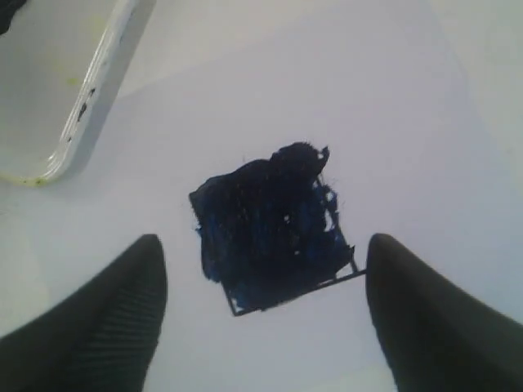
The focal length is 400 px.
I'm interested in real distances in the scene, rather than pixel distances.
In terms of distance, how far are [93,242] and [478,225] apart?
24.3 centimetres

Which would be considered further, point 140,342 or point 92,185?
point 92,185

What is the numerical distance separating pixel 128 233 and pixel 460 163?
0.214 metres

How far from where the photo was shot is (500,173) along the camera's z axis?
0.232 metres

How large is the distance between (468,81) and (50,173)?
277mm

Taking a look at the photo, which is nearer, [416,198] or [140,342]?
[140,342]

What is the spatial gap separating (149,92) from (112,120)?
33mm

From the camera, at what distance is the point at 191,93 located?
275 millimetres

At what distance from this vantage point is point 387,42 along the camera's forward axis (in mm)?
253

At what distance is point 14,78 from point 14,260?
132mm

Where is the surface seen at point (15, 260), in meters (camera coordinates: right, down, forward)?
(-0.172, 0.057, 0.286)

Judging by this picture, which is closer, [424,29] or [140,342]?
[140,342]

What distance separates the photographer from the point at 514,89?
0.770 ft

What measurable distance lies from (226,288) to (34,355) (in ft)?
0.653

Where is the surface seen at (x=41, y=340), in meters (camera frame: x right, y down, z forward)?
(-0.036, 0.026, 0.066)

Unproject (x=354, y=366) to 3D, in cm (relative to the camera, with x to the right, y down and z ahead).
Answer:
(2.1, 4.1, 8.9)

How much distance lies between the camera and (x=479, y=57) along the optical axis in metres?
0.241

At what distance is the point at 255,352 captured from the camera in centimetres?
24.8

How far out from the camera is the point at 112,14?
291mm

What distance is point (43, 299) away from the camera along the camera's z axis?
0.279 metres

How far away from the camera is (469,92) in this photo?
0.240 meters
